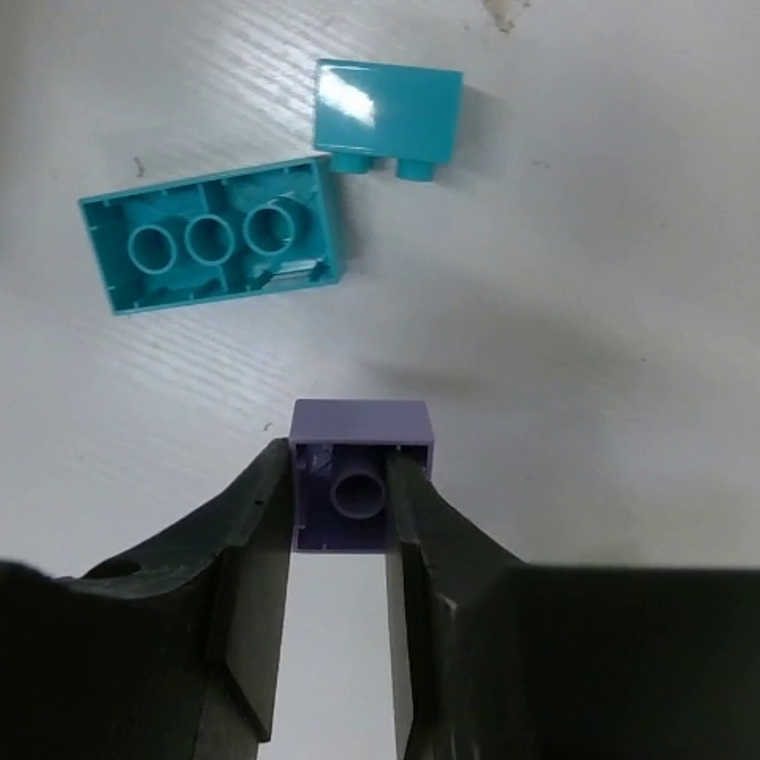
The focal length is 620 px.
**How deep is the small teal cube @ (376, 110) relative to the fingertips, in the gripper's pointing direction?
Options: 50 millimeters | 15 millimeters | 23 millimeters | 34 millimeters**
50 millimeters

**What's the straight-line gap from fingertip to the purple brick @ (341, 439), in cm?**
1.4 centimeters

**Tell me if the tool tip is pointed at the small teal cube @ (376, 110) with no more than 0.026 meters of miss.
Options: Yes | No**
No

